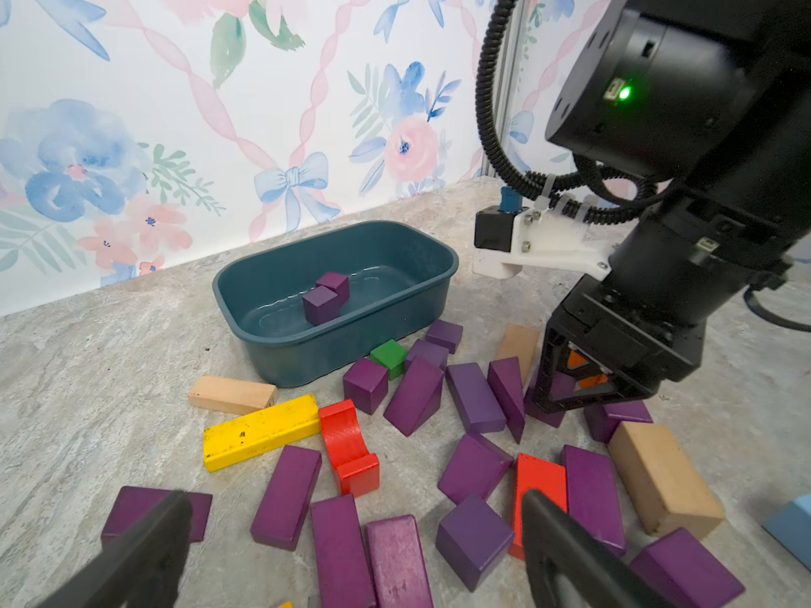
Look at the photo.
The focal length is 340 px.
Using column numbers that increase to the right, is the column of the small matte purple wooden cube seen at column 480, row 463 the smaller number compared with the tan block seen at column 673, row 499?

Yes

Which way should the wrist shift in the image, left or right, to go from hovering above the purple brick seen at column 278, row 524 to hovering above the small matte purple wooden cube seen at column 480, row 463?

Right

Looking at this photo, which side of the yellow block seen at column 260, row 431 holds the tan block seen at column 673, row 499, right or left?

Right

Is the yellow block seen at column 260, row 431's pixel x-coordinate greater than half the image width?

No

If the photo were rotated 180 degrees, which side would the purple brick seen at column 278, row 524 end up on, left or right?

Right

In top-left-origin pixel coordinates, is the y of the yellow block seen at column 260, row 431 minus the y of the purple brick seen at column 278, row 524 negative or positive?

Negative

